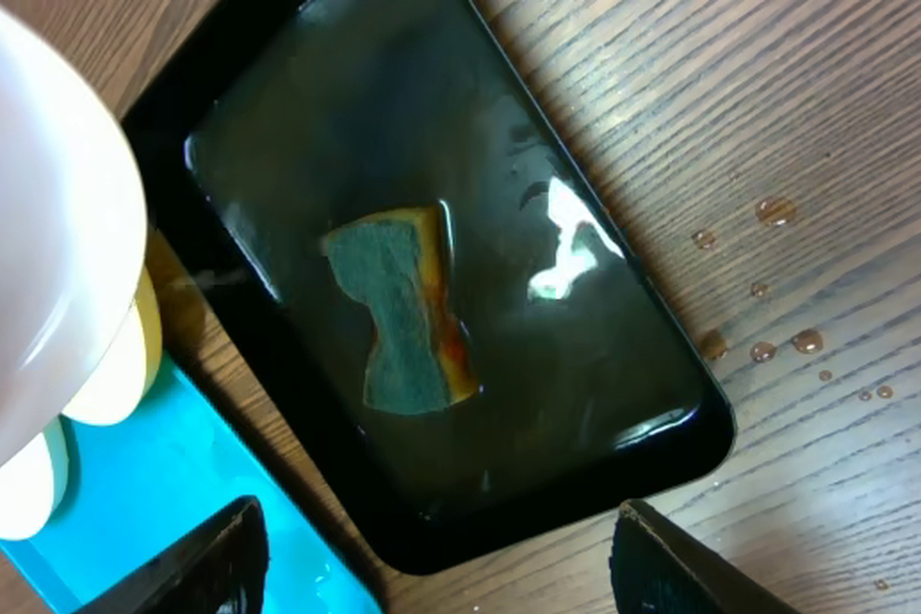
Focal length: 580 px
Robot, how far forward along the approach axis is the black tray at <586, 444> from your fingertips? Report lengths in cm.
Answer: 15.5 centimeters
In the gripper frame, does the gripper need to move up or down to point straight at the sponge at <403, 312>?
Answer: down
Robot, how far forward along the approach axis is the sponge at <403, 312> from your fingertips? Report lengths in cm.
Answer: 17.2 centimeters
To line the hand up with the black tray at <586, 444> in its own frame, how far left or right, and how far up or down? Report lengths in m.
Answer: right: 0.071 meters; down: 0.098 meters
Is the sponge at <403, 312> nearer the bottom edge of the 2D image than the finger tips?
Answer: no
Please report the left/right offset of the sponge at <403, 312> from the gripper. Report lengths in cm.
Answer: left: 1.6 centimeters
